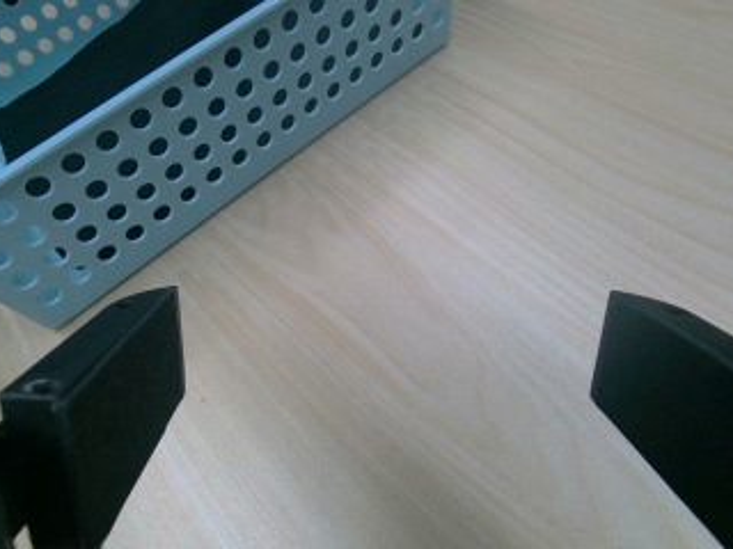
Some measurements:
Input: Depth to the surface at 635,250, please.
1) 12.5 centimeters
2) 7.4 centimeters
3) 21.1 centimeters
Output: 3
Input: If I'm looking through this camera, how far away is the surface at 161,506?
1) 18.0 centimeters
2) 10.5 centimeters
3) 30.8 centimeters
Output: 1
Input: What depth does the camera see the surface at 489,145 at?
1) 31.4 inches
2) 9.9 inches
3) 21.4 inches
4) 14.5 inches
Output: 2
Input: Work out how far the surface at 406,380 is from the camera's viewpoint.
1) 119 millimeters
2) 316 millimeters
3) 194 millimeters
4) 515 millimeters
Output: 3
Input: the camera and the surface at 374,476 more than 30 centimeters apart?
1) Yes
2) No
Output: 2
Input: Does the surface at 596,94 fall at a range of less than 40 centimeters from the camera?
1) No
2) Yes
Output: 2
